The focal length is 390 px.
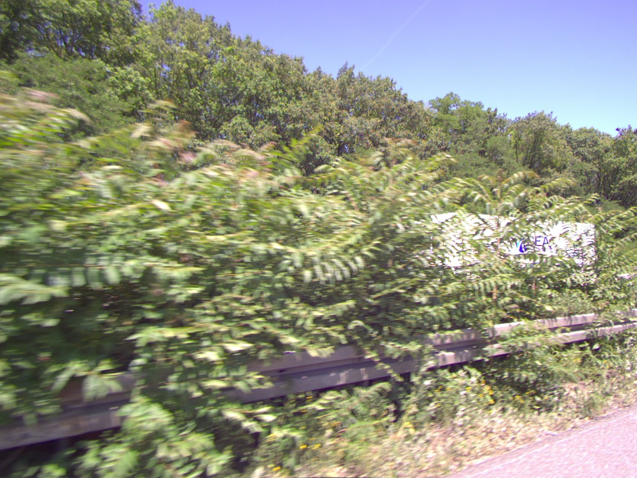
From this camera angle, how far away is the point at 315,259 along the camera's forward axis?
2.55 metres

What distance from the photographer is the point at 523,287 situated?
4720 millimetres

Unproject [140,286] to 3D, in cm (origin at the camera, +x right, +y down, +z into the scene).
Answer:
(-106, 27, 238)

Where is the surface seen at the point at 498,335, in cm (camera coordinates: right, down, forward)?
(175, 90, 372)

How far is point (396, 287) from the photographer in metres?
3.16

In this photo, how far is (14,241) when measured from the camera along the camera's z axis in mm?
1836

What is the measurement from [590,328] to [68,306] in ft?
17.0

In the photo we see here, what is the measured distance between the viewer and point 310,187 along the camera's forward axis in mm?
38068

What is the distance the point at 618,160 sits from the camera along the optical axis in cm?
6389

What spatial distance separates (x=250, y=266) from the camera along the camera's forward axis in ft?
8.96

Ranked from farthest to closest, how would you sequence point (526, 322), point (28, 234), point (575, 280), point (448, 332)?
point (575, 280) → point (526, 322) → point (448, 332) → point (28, 234)

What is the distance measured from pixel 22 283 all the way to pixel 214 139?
127cm

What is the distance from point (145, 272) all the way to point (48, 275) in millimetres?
467

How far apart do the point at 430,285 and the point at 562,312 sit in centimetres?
263

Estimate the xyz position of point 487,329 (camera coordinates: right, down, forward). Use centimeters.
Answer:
(165, 85, 375)

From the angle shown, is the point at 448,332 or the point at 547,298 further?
the point at 547,298

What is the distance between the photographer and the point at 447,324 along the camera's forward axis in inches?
137

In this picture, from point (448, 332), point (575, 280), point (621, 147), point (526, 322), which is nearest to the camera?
point (448, 332)

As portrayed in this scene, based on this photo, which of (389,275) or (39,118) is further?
(389,275)

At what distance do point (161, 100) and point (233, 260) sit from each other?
3.18ft

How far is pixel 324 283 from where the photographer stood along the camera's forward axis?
296 cm

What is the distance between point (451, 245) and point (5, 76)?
3210mm
